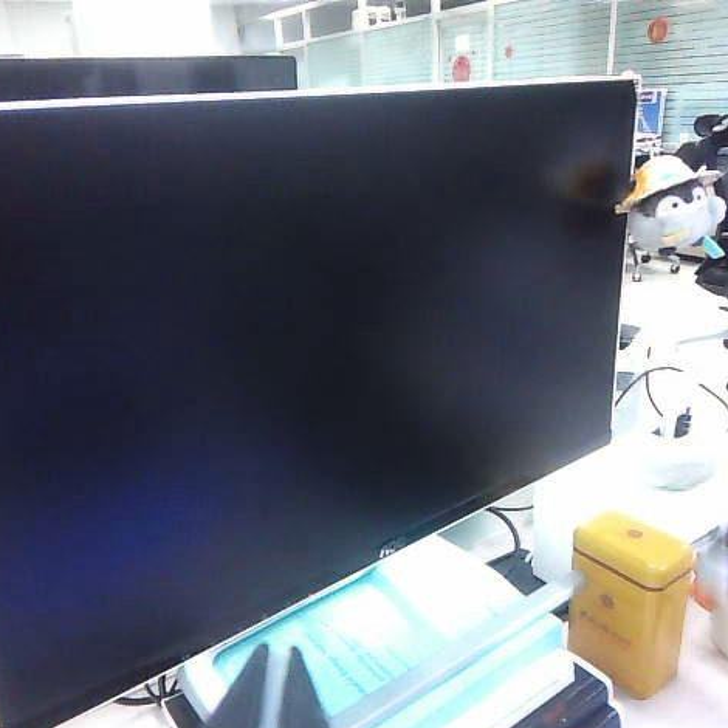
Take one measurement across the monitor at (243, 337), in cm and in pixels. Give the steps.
True size ≈ 30.7 cm
Edges: (234, 100), (256, 623)
Size in the image = sqrt((256 - 234)^2 + (623 - 100)^2) = 523 px
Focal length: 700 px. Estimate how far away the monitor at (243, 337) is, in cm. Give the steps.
Distance from the camera = focal length * true size / size in the image = 700 * 30.7 / 523 = 41.1 cm
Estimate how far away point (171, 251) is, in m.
0.347
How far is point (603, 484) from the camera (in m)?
0.681
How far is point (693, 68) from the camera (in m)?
3.479
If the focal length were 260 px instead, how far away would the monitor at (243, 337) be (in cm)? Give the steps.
Distance from the camera = focal length * true size / size in the image = 260 * 30.7 / 523 = 15.3 cm
